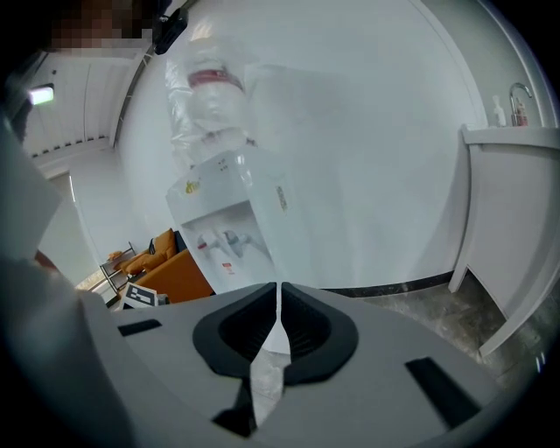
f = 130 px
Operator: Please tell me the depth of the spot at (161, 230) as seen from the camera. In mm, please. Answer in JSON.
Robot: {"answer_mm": 1205}
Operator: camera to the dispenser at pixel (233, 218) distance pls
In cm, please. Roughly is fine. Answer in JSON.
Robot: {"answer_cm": 26}
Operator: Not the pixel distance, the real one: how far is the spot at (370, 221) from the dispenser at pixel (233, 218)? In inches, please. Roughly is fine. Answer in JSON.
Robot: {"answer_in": 19}
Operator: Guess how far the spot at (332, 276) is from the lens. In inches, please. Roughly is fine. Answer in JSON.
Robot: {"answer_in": 24}
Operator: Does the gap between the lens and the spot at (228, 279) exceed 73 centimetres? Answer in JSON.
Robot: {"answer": false}
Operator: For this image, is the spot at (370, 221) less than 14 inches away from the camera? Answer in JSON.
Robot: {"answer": false}
